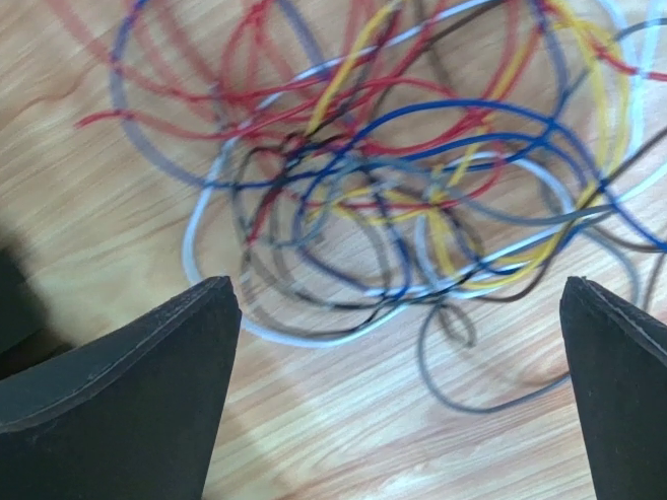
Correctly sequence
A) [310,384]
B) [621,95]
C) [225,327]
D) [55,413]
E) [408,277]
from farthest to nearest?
1. [310,384]
2. [408,277]
3. [621,95]
4. [225,327]
5. [55,413]

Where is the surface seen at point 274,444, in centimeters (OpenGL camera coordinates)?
(-2.3, -7.9, -27.3)

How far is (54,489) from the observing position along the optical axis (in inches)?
3.08

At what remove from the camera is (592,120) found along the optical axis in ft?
0.66

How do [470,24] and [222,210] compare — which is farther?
[222,210]

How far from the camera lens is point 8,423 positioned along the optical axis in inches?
2.98

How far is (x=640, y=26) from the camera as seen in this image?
18.7 centimetres

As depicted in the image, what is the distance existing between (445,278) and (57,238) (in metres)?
0.15

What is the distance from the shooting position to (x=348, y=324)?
0.24m

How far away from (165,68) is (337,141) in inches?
2.51

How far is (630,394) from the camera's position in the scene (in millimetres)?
101

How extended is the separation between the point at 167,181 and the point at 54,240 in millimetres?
55

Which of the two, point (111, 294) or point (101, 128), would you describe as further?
point (111, 294)

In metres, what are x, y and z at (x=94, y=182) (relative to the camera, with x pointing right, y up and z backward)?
(-0.086, 0.025, -0.248)

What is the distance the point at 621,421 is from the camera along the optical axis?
0.10 metres

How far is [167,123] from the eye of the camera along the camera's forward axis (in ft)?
0.77

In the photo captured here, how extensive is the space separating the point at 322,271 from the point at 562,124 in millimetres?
98

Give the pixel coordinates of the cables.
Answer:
[445, 162]
